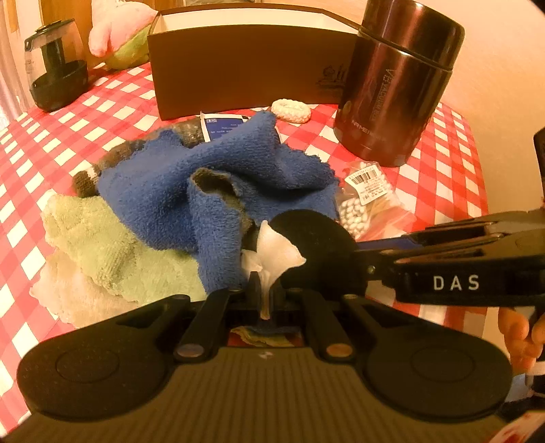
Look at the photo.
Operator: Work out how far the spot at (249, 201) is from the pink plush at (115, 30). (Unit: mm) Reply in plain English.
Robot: The distance is about 448 millimeters.
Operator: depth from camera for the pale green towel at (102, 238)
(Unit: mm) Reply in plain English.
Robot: That's 153 millimeters.
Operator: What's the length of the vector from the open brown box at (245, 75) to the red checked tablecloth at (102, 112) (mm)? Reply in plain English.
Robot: approx 229 millimeters
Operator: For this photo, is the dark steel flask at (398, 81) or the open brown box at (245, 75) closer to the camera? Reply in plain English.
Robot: I'd say the dark steel flask.
